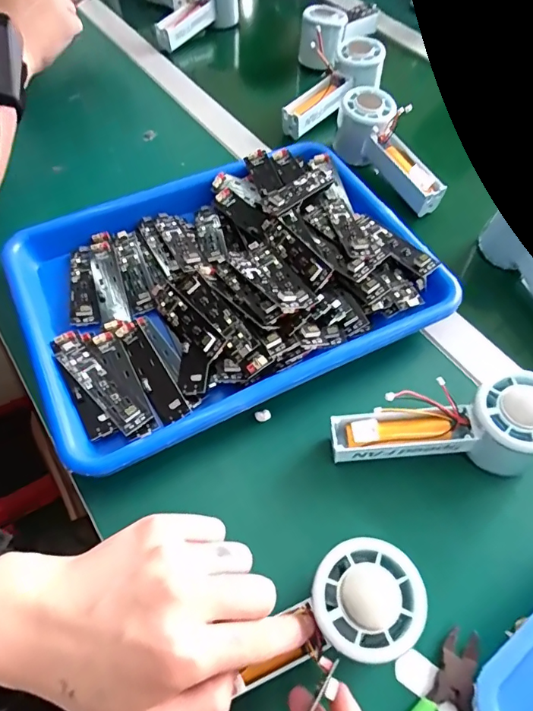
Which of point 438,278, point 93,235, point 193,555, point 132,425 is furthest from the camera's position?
point 93,235

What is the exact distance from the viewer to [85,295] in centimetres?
41.0

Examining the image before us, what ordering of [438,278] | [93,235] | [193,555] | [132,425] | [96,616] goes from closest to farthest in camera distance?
[96,616], [193,555], [132,425], [438,278], [93,235]

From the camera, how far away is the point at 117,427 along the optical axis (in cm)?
34.5

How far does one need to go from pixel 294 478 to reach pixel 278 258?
0.614 ft

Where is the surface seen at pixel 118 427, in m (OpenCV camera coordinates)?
(-0.107, 0.052, 0.341)

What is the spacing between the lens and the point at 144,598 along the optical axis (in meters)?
0.215

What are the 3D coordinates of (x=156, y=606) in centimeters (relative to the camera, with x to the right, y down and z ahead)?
(-5.0, 11.3, 21.3)

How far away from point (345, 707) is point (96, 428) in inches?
9.10

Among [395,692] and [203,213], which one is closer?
[395,692]

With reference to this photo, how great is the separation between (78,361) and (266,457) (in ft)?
0.530

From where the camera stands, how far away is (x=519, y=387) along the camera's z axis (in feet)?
1.021

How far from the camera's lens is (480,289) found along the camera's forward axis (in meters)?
0.481

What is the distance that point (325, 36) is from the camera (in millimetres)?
622

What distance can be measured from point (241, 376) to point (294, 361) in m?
0.042

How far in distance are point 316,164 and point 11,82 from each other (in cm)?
28.7

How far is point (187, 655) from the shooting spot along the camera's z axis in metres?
0.204

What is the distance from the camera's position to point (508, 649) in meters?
0.260

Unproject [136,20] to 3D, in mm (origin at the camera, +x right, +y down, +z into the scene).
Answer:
(-246, -631, 891)

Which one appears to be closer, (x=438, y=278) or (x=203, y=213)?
(x=438, y=278)

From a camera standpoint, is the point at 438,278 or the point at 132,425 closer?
the point at 132,425

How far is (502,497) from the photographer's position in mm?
335

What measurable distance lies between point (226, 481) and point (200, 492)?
0.021m
